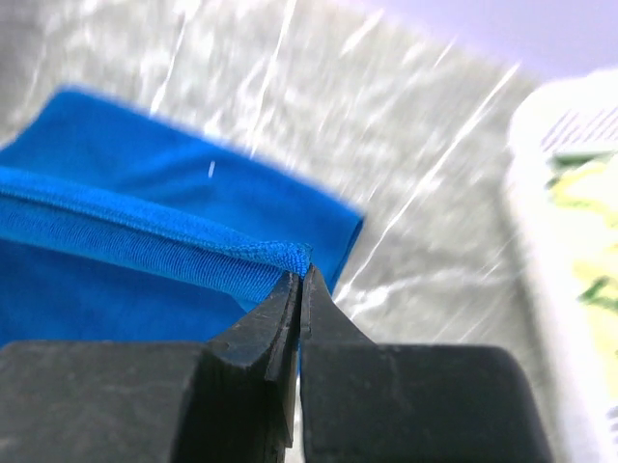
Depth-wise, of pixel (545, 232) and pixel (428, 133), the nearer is pixel (545, 232).
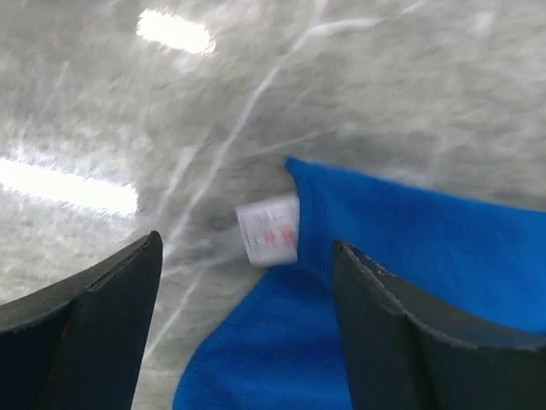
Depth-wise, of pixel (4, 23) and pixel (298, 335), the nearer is pixel (4, 23).
